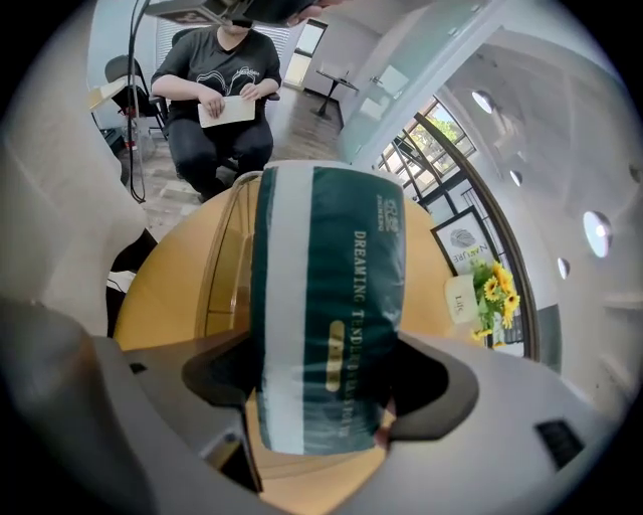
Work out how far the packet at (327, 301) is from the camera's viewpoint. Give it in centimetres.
7
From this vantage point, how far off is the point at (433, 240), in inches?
15
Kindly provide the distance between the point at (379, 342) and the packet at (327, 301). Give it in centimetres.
4
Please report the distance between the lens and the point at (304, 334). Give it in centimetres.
7
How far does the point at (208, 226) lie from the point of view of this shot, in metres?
0.17
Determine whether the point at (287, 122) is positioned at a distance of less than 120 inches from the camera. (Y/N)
Y
